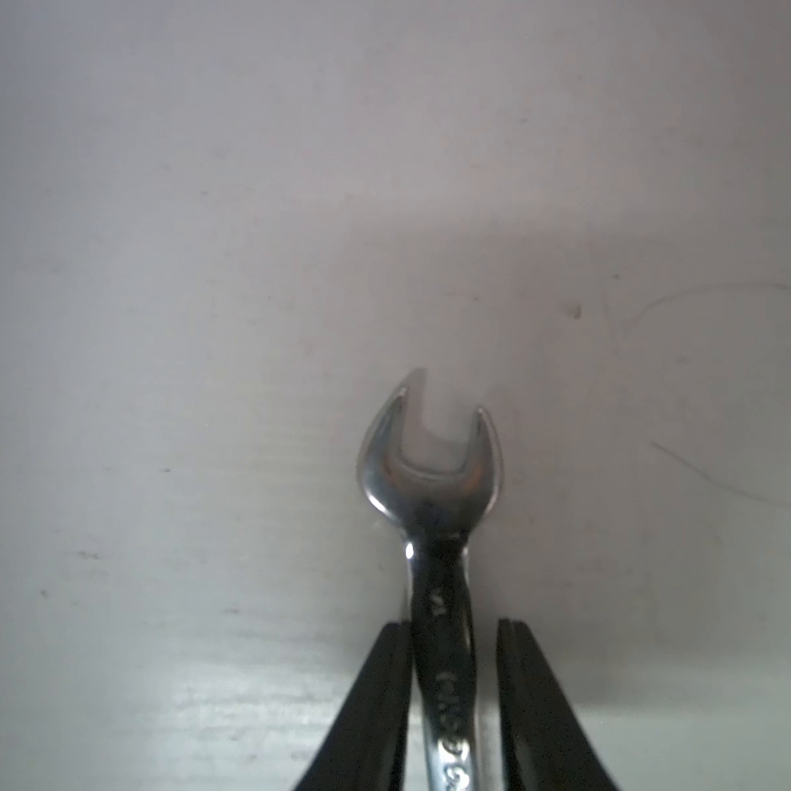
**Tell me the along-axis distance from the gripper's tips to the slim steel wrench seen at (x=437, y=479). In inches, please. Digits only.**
0.4

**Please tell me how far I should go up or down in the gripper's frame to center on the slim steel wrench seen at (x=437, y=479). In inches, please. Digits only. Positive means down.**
-1.3

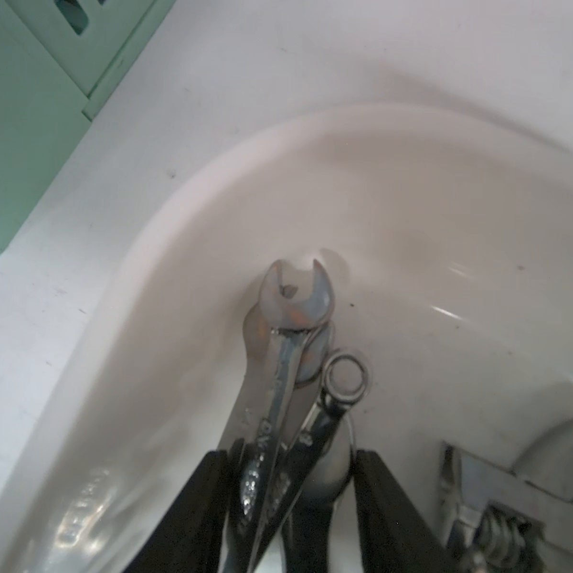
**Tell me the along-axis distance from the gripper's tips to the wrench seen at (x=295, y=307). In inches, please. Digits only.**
0.7

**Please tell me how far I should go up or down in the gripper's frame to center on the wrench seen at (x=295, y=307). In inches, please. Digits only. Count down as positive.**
-1.6

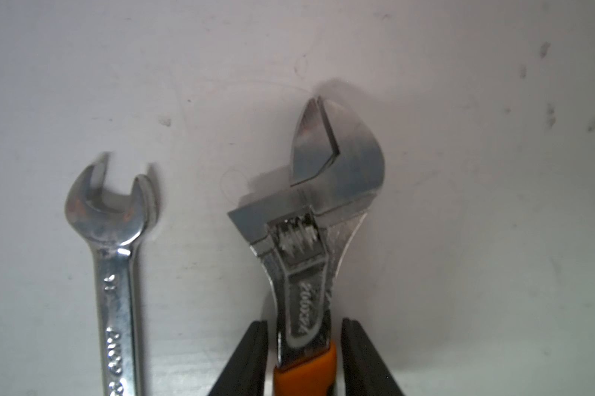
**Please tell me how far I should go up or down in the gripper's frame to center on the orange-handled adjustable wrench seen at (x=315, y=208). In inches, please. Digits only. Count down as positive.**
-1.9

